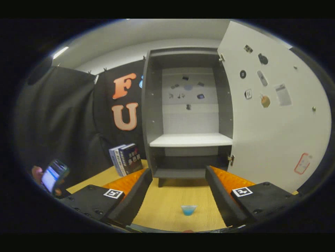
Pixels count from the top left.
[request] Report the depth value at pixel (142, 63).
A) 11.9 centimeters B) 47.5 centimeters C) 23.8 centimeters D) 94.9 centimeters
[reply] D) 94.9 centimeters
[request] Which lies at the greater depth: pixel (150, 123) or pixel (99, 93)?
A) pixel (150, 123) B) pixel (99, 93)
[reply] B) pixel (99, 93)
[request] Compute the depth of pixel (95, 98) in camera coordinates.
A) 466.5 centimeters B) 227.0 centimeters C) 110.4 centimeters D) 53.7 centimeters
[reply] C) 110.4 centimeters
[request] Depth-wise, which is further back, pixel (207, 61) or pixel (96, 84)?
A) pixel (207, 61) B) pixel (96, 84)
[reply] B) pixel (96, 84)
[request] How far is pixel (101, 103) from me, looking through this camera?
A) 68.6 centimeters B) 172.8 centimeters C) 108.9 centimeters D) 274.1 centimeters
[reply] C) 108.9 centimeters
